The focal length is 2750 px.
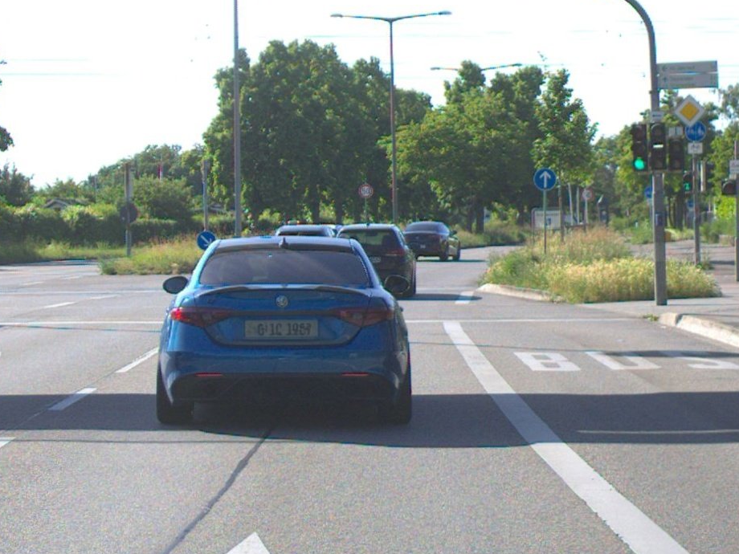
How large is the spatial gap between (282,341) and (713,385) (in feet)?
20.6

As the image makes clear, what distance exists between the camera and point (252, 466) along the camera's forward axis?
17052 millimetres

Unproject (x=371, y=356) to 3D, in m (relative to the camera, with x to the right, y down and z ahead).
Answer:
(0.01, 0.54, 19.10)

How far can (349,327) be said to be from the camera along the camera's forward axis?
19.2m

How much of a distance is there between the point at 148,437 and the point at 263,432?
0.82m

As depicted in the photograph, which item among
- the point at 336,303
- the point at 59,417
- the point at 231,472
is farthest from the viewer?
the point at 59,417

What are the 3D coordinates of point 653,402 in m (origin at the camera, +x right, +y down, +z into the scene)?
(2.29, 1.01, 22.31)

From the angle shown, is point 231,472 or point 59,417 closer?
point 231,472

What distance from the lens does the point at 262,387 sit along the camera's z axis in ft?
62.8

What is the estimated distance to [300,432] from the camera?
1941 cm

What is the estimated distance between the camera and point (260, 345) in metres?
19.2

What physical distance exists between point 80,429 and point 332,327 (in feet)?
6.74

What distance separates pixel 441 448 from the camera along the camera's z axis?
18329 millimetres

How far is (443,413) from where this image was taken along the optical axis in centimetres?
2131

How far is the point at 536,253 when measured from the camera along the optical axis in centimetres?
5841

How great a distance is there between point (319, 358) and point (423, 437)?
913mm

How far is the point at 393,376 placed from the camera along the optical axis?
19.2 meters

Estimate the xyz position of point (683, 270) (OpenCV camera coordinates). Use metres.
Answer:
(5.32, -0.12, 46.81)

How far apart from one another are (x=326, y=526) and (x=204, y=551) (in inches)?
45.8

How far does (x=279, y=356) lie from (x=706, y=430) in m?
3.09

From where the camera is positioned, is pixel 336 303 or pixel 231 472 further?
pixel 336 303

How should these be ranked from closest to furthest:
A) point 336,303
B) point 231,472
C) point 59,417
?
point 231,472 < point 336,303 < point 59,417
